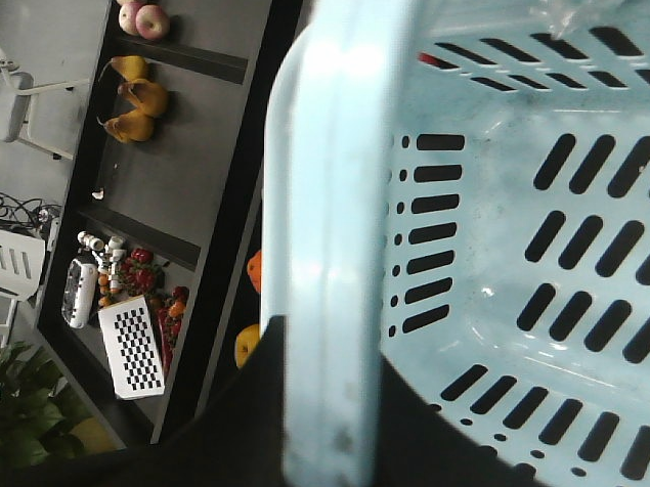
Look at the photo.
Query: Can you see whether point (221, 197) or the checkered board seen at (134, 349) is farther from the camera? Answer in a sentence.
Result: Of point (221, 197) and the checkered board seen at (134, 349), the one sitting further away is the checkered board seen at (134, 349).
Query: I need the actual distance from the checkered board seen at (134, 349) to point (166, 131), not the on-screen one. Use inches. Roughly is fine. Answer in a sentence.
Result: Between the checkered board seen at (134, 349) and point (166, 131), the distance is 20 in.
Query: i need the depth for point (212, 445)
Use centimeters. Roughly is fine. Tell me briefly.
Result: The camera sees point (212, 445) at a depth of 7 cm.
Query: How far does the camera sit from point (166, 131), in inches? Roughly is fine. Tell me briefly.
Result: Point (166, 131) has a depth from the camera of 46 in.
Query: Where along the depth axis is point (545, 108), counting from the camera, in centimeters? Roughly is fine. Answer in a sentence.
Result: Relative to the camera, point (545, 108) sits at a depth of 26 cm.
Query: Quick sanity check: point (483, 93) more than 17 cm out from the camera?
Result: yes
